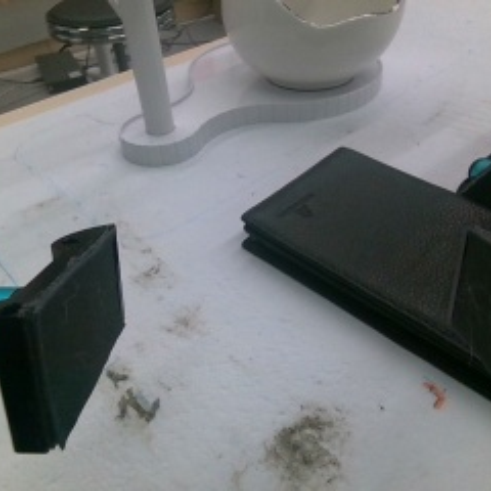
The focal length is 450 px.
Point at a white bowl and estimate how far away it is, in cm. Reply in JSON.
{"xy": [305, 41], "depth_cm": 29.9}
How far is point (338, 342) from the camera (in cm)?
19.0
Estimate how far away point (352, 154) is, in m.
0.268
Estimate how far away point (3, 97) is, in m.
1.993
